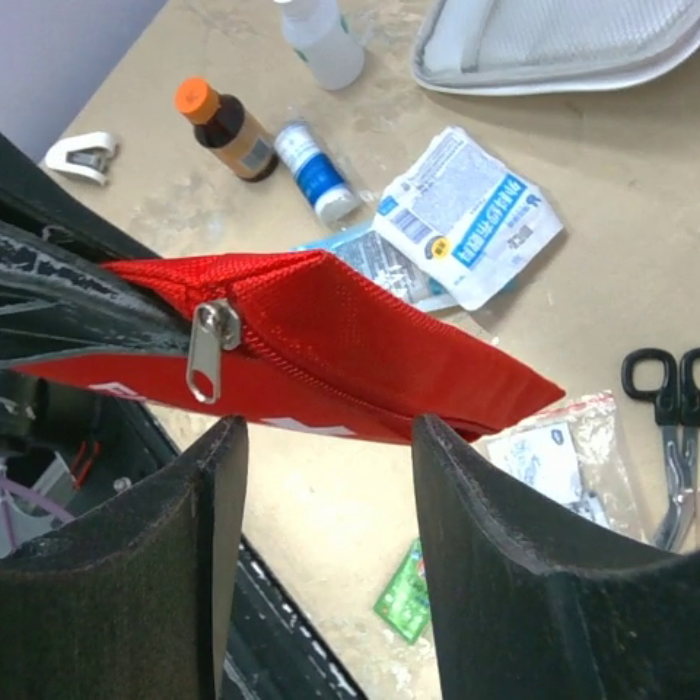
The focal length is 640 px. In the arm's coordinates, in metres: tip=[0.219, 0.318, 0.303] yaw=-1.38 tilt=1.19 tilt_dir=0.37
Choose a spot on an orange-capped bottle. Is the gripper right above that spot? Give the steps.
Orange-capped bottle: pixel (231, 131)
Spot straight below the gripper: (337, 428)
Offset right in the picture ≈ -0.175 m
Offset up in the picture ≈ 0.263 m
Picture right, in the arm's axes = (cos(yaw), sin(yaw)) = (cos(-1.38), sin(-1.38)) = (0.190, -0.982)
Picture up, in the arm's axes = (-sin(yaw), cos(yaw)) = (0.982, 0.190)
Move = offset right × picture right + offset up × picture up = -0.175 × (0.190, -0.982) + 0.263 × (0.982, 0.190) = (0.225, 0.222) m
Goal = tip + move = (0.219, 0.318) + (0.225, 0.222) = (0.444, 0.540) m
Distance to move = √(0.225² + 0.222²) = 0.316 m
Lined up (within 0.02 m)? 0.316 ≥ 0.02, so no
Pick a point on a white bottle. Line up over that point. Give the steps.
White bottle: pixel (330, 51)
Spot straight below the gripper: (337, 428)
Offset right in the picture ≈ -0.102 m
Offset up in the picture ≈ 0.324 m
Picture right, in the arm's axes = (cos(yaw), sin(yaw)) = (cos(-1.38), sin(-1.38)) = (0.190, -0.982)
Picture up, in the arm's axes = (-sin(yaw), cos(yaw)) = (0.982, 0.190)
Move = offset right × picture right + offset up × picture up = -0.102 × (0.190, -0.982) + 0.324 × (0.982, 0.190) = (0.299, 0.162) m
Goal = tip + move = (0.219, 0.318) + (0.299, 0.162) = (0.518, 0.480) m
Distance to move = √(0.299² + 0.162²) = 0.340 m
Lined up already (within 0.02 m)? 0.340 ≥ 0.02, so no
